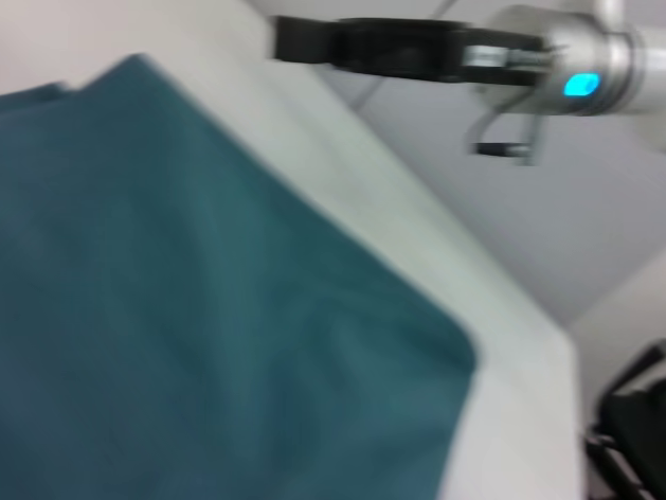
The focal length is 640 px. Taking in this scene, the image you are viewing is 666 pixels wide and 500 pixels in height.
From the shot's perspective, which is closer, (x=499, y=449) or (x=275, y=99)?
(x=499, y=449)

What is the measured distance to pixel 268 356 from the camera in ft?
0.99

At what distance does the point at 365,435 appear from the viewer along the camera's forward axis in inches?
12.34

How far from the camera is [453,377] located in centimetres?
43.2

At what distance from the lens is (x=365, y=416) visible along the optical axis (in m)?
0.33

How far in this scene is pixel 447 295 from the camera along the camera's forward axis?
0.55m

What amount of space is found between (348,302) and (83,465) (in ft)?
0.73

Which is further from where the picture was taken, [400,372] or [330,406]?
[400,372]

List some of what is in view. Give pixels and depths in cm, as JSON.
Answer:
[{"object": "shirt", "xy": [205, 314], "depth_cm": 29.1}]

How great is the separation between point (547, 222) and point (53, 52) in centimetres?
58.8

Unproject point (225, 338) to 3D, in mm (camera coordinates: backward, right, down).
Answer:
(-289, -48, 40)

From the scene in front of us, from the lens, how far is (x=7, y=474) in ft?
0.58

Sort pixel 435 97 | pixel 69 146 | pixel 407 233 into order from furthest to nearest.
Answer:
pixel 435 97 → pixel 407 233 → pixel 69 146

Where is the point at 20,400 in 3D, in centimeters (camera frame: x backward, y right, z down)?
(-19.5, -9.4, 4.6)

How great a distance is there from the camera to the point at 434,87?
30.79 inches

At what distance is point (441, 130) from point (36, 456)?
0.67 meters

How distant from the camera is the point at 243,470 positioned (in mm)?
240

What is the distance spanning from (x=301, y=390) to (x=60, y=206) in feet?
0.44
